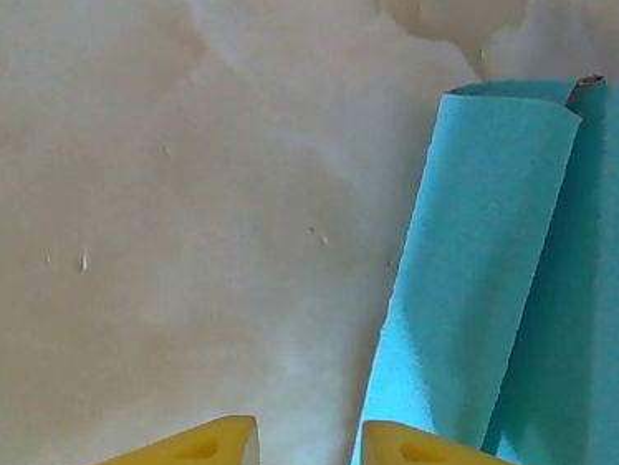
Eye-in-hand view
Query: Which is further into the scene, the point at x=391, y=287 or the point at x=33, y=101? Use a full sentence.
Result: Comparing the point at x=391, y=287 with the point at x=33, y=101, the object at greater depth is the point at x=391, y=287.
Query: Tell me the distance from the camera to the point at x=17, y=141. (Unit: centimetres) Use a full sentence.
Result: The point at x=17, y=141 lies at roughly 8.8cm from the camera.
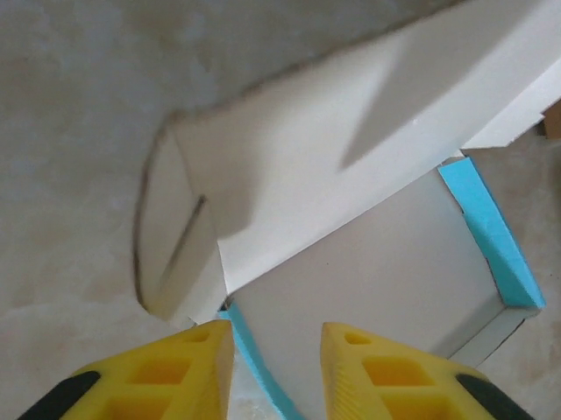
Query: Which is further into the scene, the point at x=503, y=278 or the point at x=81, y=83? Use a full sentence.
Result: Comparing the point at x=503, y=278 with the point at x=81, y=83, the object at greater depth is the point at x=503, y=278.
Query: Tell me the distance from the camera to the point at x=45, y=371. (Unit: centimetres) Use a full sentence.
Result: The point at x=45, y=371 lies at roughly 18.7cm from the camera.
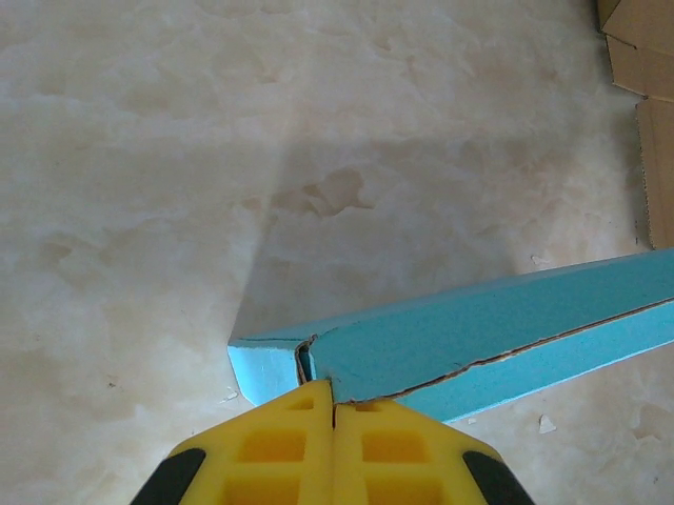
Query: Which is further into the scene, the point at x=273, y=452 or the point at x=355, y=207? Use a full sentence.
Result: Comparing the point at x=273, y=452 with the point at x=355, y=207, the object at greater depth is the point at x=355, y=207.
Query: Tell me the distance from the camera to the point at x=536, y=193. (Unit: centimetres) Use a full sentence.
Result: The point at x=536, y=193 lies at roughly 30.8cm from the camera.
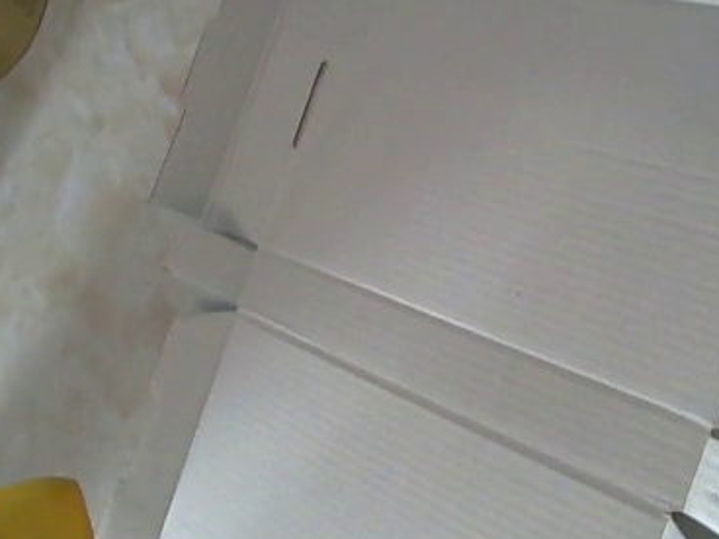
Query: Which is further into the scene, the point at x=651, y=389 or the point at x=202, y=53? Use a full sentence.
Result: Comparing the point at x=651, y=389 with the point at x=202, y=53, the object at greater depth is the point at x=202, y=53.
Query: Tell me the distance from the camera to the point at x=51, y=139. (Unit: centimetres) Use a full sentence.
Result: The point at x=51, y=139 lies at roughly 43.5cm from the camera.
